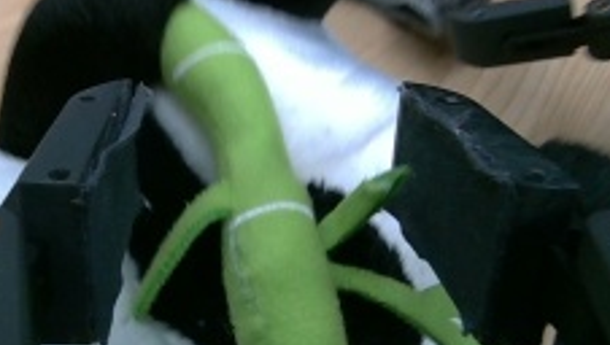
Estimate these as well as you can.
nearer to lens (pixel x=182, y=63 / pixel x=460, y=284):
Pixel x=460, y=284.
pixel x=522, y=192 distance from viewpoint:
7.6 centimeters.
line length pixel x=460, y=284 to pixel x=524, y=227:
1.4 centimeters.
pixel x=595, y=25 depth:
20.3 centimeters.
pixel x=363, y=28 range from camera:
33.3 centimeters.
